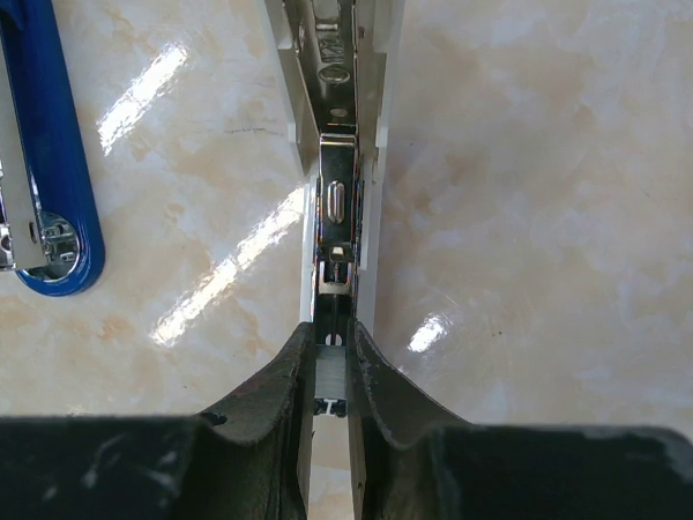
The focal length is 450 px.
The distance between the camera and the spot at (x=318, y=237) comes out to 0.151 m.
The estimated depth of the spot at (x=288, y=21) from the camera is 0.083 m.
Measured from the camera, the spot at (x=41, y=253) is 0.168 m away.
